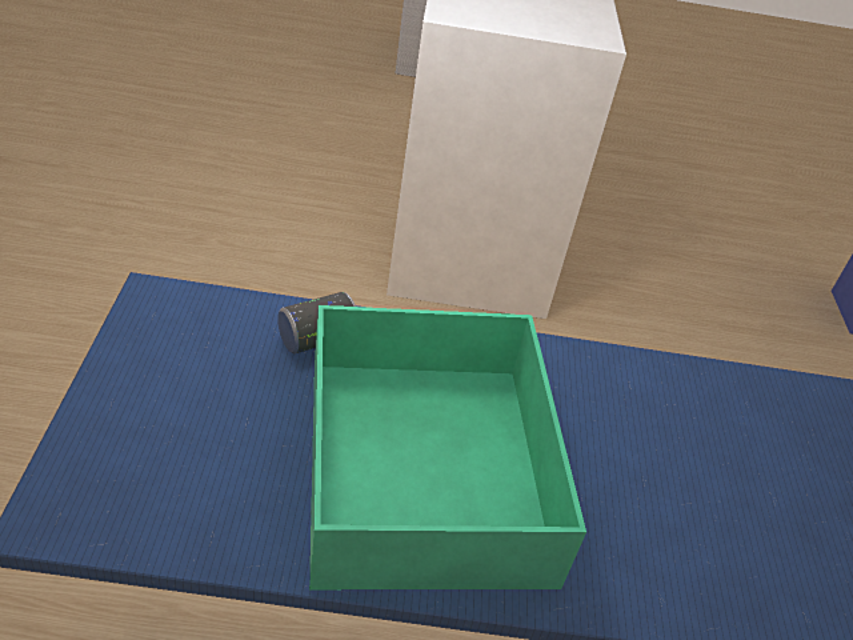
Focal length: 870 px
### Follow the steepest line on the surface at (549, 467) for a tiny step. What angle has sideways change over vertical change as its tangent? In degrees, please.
around 0°

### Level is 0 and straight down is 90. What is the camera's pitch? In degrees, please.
around 42°

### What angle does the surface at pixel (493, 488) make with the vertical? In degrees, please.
around 90°

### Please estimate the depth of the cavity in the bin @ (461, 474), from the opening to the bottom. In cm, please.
around 12 cm

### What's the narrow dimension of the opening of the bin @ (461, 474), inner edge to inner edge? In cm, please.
around 31 cm

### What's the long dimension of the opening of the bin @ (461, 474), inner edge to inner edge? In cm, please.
around 37 cm

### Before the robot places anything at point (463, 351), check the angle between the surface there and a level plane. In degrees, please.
around 90°

